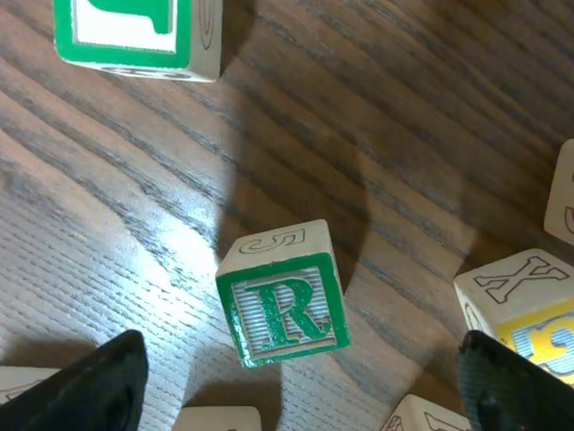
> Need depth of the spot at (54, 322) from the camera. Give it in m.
It's about 0.138 m away.
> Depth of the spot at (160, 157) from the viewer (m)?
About 0.121 m from the camera.
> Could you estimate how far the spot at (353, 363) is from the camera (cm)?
Around 13.6 cm.
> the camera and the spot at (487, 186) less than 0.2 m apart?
yes
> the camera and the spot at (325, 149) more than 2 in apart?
yes
